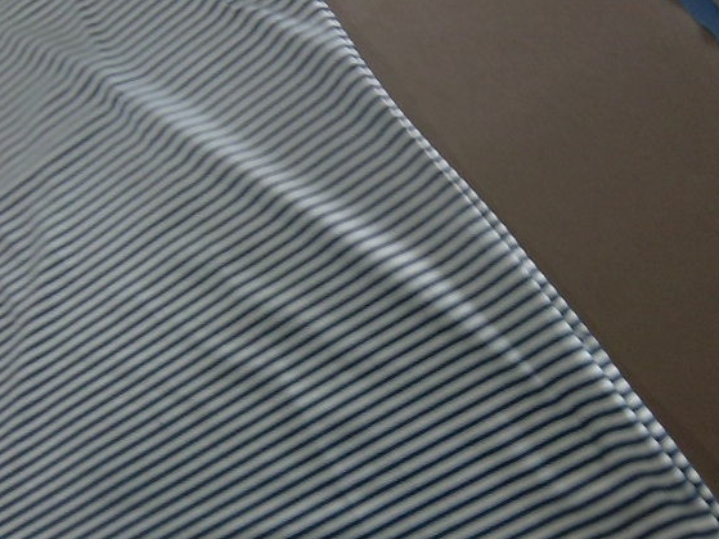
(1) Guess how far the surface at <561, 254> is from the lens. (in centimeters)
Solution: From the viewpoint of this photo, the surface at <561, 254> is 23.7 cm away.
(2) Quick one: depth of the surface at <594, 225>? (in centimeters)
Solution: The camera sees the surface at <594, 225> at a depth of 23.5 cm.
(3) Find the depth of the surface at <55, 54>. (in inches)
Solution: The distance from the camera to the surface at <55, 54> is 12.5 in.
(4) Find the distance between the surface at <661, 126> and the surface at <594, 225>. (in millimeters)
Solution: A straight line from the surface at <661, 126> to the surface at <594, 225> would be 47 mm long.
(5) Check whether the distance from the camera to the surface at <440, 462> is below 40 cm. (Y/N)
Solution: Y
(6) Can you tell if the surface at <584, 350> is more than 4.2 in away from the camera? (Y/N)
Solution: Y
